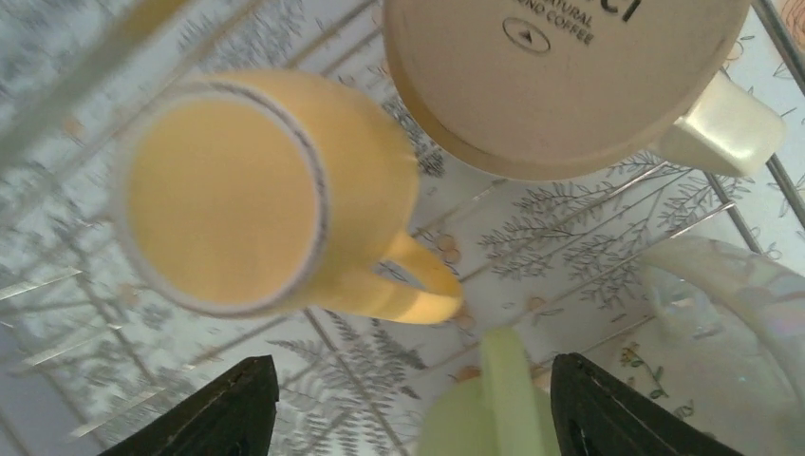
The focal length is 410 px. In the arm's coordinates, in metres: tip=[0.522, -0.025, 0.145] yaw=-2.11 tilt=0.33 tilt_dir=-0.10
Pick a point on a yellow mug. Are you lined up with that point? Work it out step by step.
Yellow mug: at (267, 178)
Spot straight below the gripper: (433, 303)
Offset right in the picture: about -0.032 m
Offset up in the picture: about 0.046 m
Picture right, in the arm's axes = (cos(yaw), sin(yaw)) = (cos(-2.11), sin(-2.11)) = (-0.513, -0.858)
Picture up, in the arm's axes = (-sin(yaw), cos(yaw)) = (0.858, -0.513)
Move = offset right * picture right + offset up * picture up = -0.032 * (-0.513, -0.858) + 0.046 * (0.858, -0.513) = (0.056, 0.004) m
Target = tip + move = (0.522, -0.025) + (0.056, 0.004) = (0.578, -0.021) m
Distance to move = sqrt(0.056^2 + 0.004^2) = 0.056 m
Lined up (within 0.02 m)? 0.056 >= 0.02, so no
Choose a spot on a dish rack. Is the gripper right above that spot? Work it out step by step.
Dish rack: at (60, 260)
Spot straight below the gripper: (433, 303)
Offset right in the picture: about -0.249 m
Offset up in the picture: about -0.006 m (measured in the arm's xy plane; from this camera angle, the point appears above the landing spot)
Picture right, in the arm's axes = (cos(yaw), sin(yaw)) = (cos(-2.11), sin(-2.11)) = (-0.513, -0.858)
Picture up, in the arm's axes = (-sin(yaw), cos(yaw)) = (0.858, -0.513)
Move = offset right * picture right + offset up * picture up = -0.249 * (-0.513, -0.858) + (-0.006) * (0.858, -0.513) = (0.123, 0.217) m
Target = tip + move = (0.522, -0.025) + (0.123, 0.217) = (0.645, 0.192) m
Distance to move = sqrt(0.123^2 + 0.217^2) = 0.249 m
Lined up (within 0.02 m)? 0.249 >= 0.02, so no
